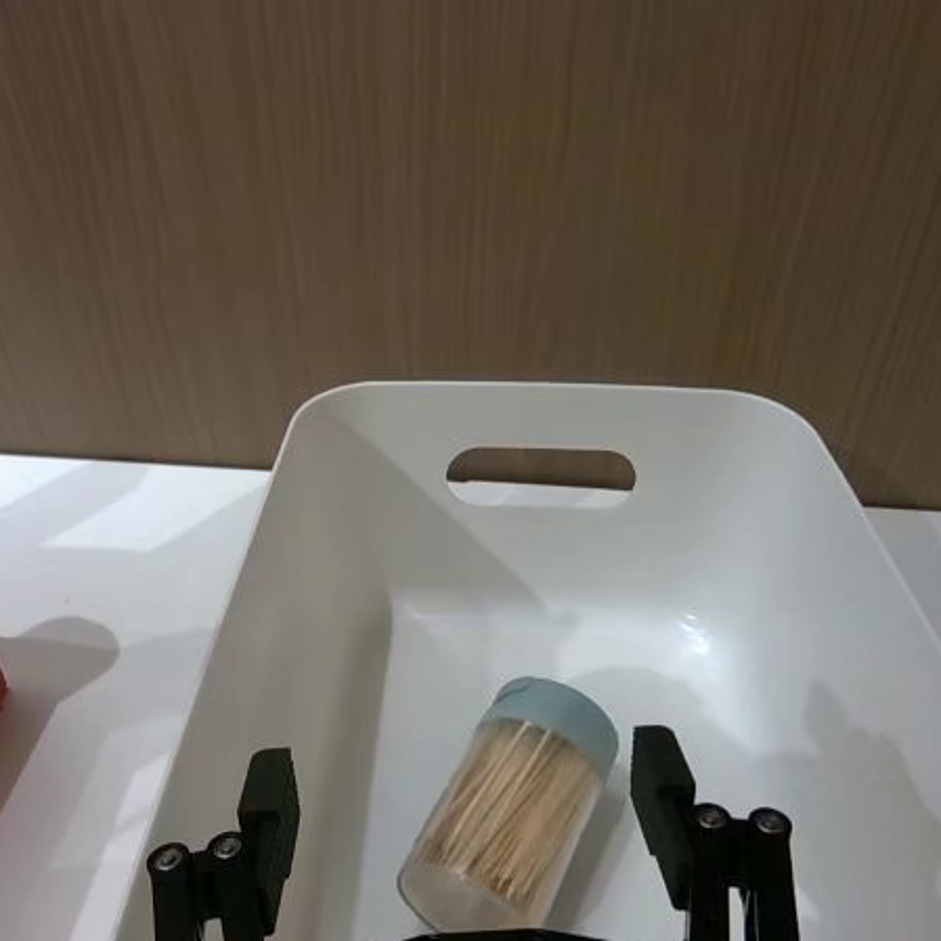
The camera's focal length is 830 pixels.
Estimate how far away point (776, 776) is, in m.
0.307
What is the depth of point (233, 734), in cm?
22.8
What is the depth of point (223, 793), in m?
0.217
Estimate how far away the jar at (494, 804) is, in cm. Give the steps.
Physical size ≈ 4.6 cm
Opposite edges: (449, 782), (576, 845)
Apparent size = √((576 - 449)² + (845 - 782)²) = 142 px
Depth = focal length · physical size / apparent size = 830 · 4.6 / 142 = 26.9 cm
